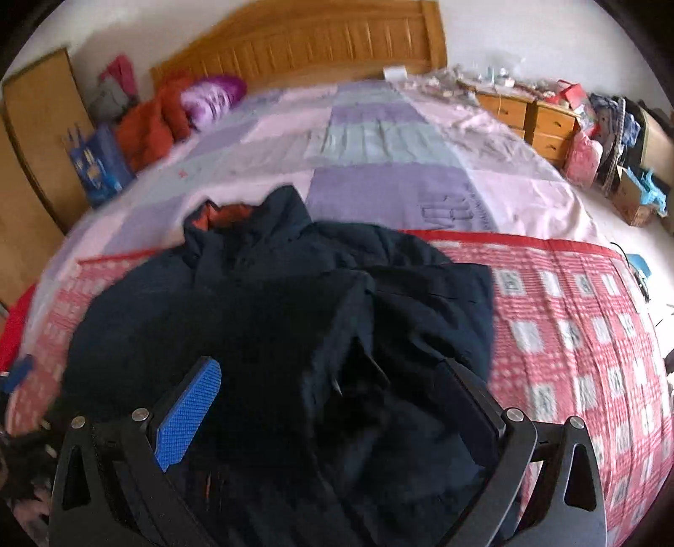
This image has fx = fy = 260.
<question>how far away is the spot at x=339, y=116 from the camera in this shot
A rough figure will do.</question>
<answer>Looking through the camera, the spot at x=339, y=116 is about 754 mm away.</answer>
<question>how far away is the spot at x=220, y=249 from the camera in this shot
A rough figure will do.</question>
<answer>Looking through the camera, the spot at x=220, y=249 is about 345 mm away.</answer>
<question>how far away is the spot at x=394, y=367 from the camera in this shot
A rough figure will do.</question>
<answer>Looking through the camera, the spot at x=394, y=367 is about 169 mm away.</answer>
<question>how far away is the spot at x=402, y=394 from the camera in this shot
A rough figure will do.</question>
<answer>Looking through the camera, the spot at x=402, y=394 is about 162 mm away.</answer>
<question>how far away is the spot at x=543, y=285 from the camera in this shot
A rough figure will do.</question>
<answer>Looking through the camera, the spot at x=543, y=285 is about 258 mm away.</answer>
<question>how far away is the spot at x=294, y=158 from the camera in this shot
A rough figure will do.</question>
<answer>Looking through the camera, the spot at x=294, y=158 is about 574 mm away.</answer>
<question>Camera-to-spot at x=487, y=434 range? A rough figure will do.</question>
<answer>Measured from the camera, the spot at x=487, y=434 is 61 mm away.</answer>
